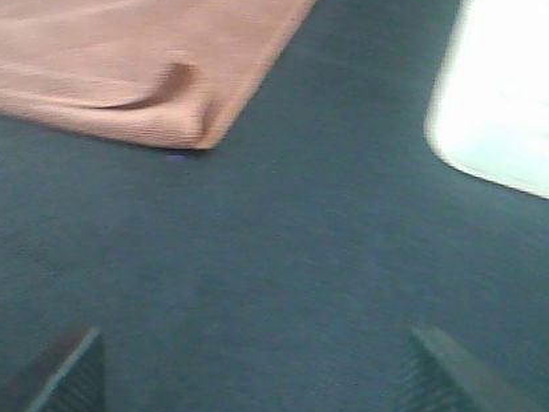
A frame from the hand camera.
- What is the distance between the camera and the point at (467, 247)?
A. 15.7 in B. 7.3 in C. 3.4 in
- A.
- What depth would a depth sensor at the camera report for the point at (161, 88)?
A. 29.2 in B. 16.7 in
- B.
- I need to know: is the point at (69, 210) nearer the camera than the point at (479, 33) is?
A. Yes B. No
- B.
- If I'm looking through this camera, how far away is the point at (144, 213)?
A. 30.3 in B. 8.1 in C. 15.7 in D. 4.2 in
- C.
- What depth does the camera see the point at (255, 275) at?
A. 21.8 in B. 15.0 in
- B.
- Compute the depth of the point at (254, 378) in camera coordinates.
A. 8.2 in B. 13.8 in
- B.
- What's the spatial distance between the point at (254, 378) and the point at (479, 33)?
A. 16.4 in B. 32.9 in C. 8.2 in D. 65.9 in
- C.
